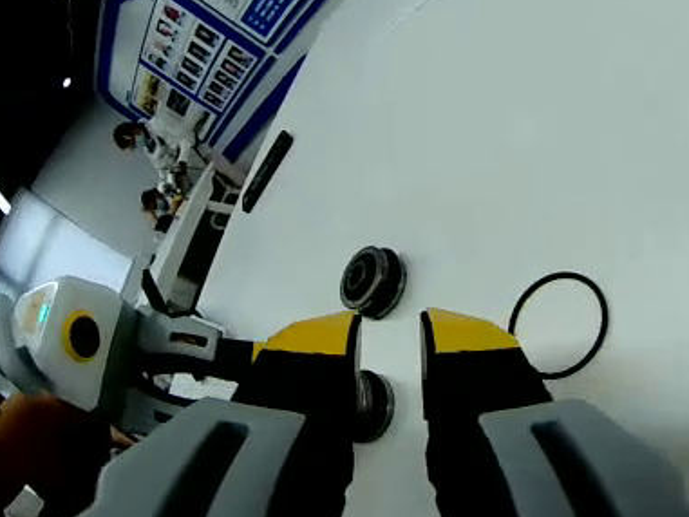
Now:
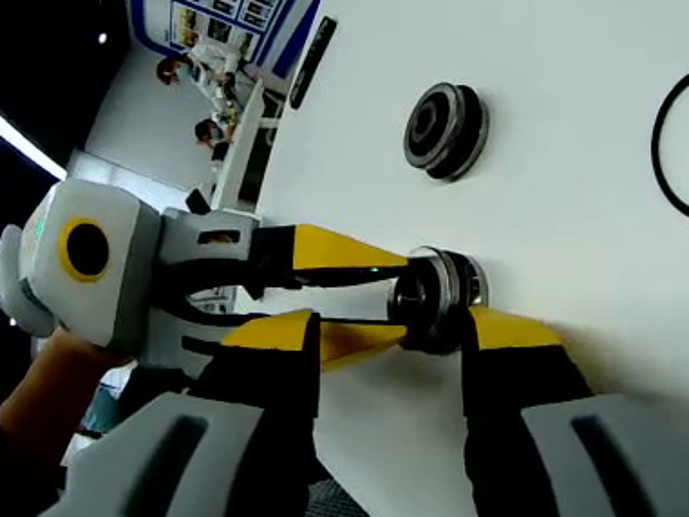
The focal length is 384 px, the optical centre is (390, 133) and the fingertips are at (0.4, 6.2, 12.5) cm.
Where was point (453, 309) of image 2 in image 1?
[367, 412]
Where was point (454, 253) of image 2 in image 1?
[371, 373]
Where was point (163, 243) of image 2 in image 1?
[138, 334]
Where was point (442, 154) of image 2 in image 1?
[368, 303]
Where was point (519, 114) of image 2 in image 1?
[431, 270]
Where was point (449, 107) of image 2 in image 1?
[375, 268]
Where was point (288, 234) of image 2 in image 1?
[247, 346]
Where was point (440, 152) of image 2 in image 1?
[366, 301]
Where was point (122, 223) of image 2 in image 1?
[109, 316]
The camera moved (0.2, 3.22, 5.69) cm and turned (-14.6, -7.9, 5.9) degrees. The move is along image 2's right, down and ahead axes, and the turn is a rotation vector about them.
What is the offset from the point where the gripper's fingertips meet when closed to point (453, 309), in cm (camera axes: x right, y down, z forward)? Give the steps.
Same point in image 1: (367, 412)
Lens distortion: too large to triangulate
Depth ≈ 12.1 cm
Right of the camera ≈ 2.1 cm
Down from the camera ≈ 6.0 cm
Offset = (right, down, depth) - fingertips = (2.1, 6.0, 12.1) - (0.4, 6.2, 12.5) = (1.7, -0.2, -0.4) cm
If I closed now, would that point be between the fingertips? yes
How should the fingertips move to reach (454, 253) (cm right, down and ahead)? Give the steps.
Same point in image 1: (371, 373)
Lens distortion: too large to triangulate
Depth ≈ 14.1 cm
Right of the camera ≈ 2.5 cm
Down from the camera ≈ 4.6 cm
Offset = (right, down, depth) - fingertips = (2.5, 4.6, 14.1) - (0.4, 6.2, 12.5) = (2.1, -1.6, 1.6) cm
If I closed now, would that point be between the fingertips? no
